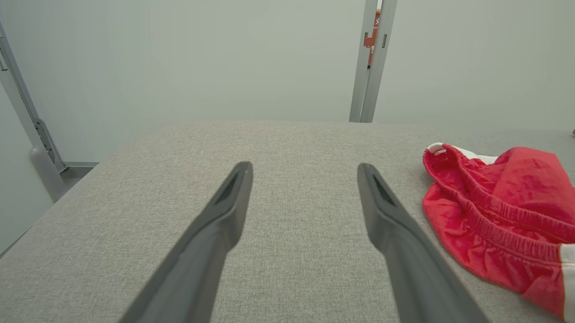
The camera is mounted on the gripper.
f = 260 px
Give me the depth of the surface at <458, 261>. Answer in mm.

226 millimetres

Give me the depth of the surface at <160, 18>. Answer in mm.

668 millimetres

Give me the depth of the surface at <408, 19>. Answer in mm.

666 millimetres

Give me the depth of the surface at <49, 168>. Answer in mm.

657 millimetres

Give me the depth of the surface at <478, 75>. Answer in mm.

739 millimetres

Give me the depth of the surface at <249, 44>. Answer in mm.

703 millimetres

